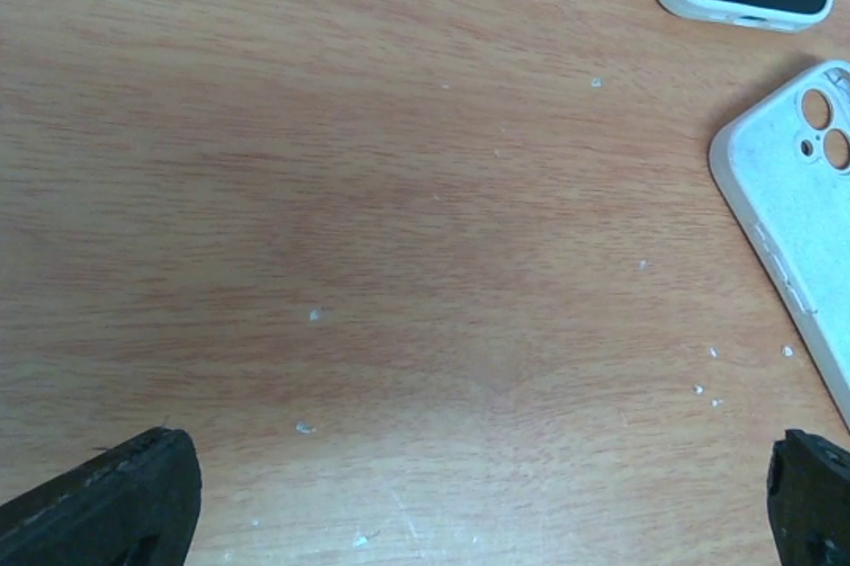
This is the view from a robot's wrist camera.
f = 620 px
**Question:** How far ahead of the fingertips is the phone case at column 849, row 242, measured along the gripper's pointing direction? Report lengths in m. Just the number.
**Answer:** 0.140

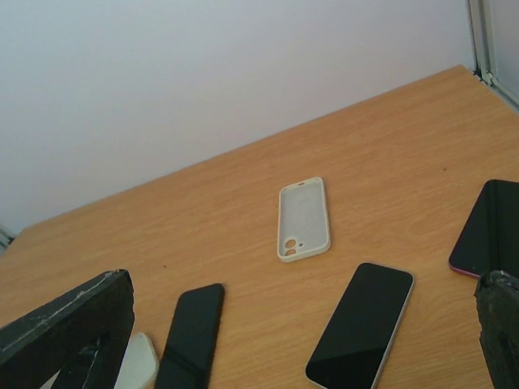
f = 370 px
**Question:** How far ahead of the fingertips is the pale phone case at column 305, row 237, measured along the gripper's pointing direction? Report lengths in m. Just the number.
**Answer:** 0.350

